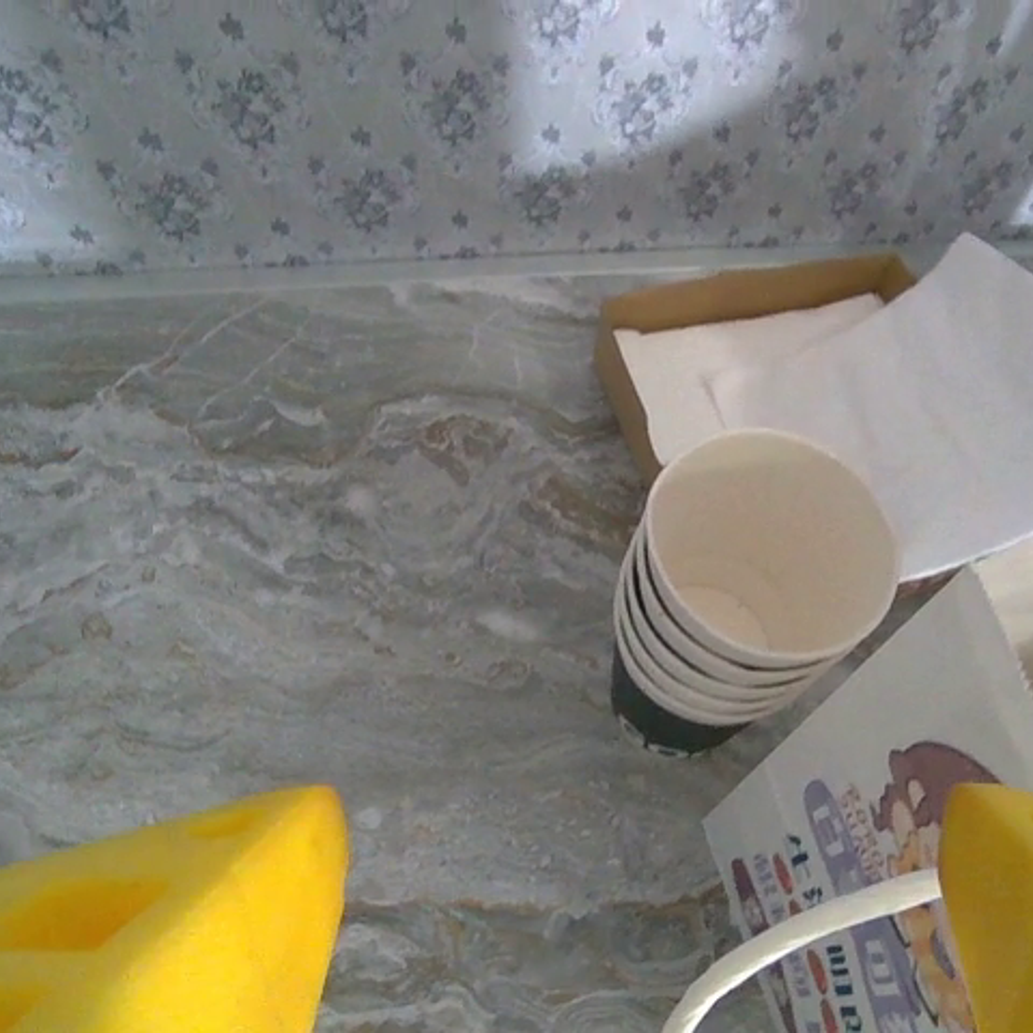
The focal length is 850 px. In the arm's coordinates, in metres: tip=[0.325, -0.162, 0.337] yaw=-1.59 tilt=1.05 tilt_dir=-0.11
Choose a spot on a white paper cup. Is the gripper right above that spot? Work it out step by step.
White paper cup: pixel (771, 543)
Where the gripper would land: (517, 1017)
Error right in the picture: about 0.080 m
Error up in the picture: about 0.155 m
Picture right, in the arm's axes = (cos(yaw), sin(yaw)) = (cos(-1.59), sin(-1.59)) = (-0.019, -1.000)
Picture up, in the arm's axes = (-sin(yaw), cos(yaw)) = (1.000, -0.019)
Move = error right * picture right + error up * picture up = 0.080 * (-0.019, -1.000) + 0.155 * (1.000, -0.019) = (0.153, -0.083) m
Goal = tip + move = (0.325, -0.162) + (0.153, -0.083) = (0.478, -0.245) m
Distance to move = sqrt(0.153^2 + (-0.083)^2) = 0.174 m
Lined up (within 0.02 m)? 0.174 >= 0.02, so no
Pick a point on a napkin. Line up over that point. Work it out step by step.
Napkin: pixel (986, 403)
Where the gripper would land: (517, 1017)
Error right in the picture: about 0.228 m
Error up in the picture: about 0.288 m
Picture right, in the arm's axes = (cos(yaw), sin(yaw)) = (cos(-1.59), sin(-1.59)) = (-0.019, -1.000)
Picture up, in the arm's axes = (-sin(yaw), cos(yaw)) = (1.000, -0.019)
Move = error right * picture right + error up * picture up = 0.228 * (-0.019, -1.000) + 0.288 * (1.000, -0.019) = (0.284, -0.233) m
Goal = tip + move = (0.325, -0.162) + (0.284, -0.233) = (0.609, -0.395) m
Distance to move = sqrt(0.284^2 + (-0.233)^2) = 0.367 m
Already lined up (within 0.02 m)? 0.367 >= 0.02, so no
